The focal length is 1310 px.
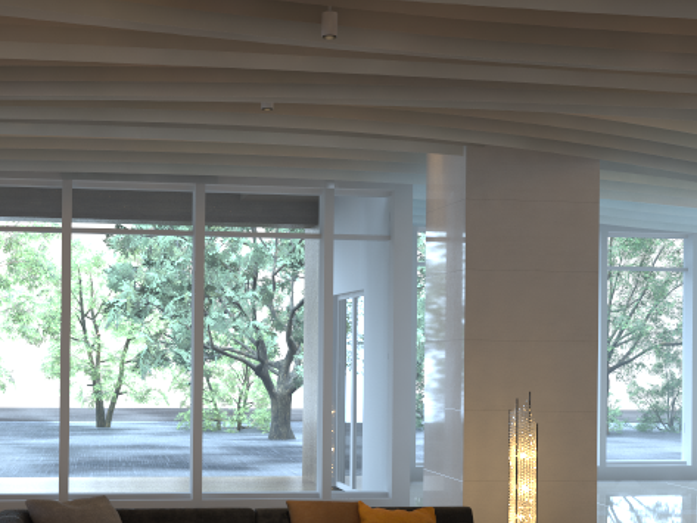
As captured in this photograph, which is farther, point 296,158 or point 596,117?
point 296,158

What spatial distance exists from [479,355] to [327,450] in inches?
109

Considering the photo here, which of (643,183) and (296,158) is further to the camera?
(643,183)

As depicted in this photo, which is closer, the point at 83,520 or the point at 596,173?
the point at 83,520

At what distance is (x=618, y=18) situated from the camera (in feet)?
26.0

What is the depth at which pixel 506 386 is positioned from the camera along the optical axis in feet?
38.3

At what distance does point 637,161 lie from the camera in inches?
484

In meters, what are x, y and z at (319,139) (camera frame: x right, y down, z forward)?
(-0.26, -1.03, 11.17)

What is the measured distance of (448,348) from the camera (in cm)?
1207

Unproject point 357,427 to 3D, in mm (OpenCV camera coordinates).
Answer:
(94, 1802, 14088)

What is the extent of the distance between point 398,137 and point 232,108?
1.87 meters

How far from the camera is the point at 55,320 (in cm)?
1345

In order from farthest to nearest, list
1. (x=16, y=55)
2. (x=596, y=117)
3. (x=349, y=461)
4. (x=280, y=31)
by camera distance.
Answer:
1. (x=349, y=461)
2. (x=596, y=117)
3. (x=16, y=55)
4. (x=280, y=31)

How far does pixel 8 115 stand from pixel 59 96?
934mm

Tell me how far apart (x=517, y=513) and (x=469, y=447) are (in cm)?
106

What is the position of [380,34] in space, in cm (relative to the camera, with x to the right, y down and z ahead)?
(18, -130, 763)

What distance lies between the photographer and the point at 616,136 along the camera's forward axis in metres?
11.9

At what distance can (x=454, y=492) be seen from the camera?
11.8 meters

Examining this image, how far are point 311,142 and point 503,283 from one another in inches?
85.0

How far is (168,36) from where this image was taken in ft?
26.1

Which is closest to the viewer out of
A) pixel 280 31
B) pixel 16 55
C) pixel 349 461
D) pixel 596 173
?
pixel 280 31

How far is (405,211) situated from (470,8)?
6.54 metres

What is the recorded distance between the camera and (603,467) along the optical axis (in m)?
18.5
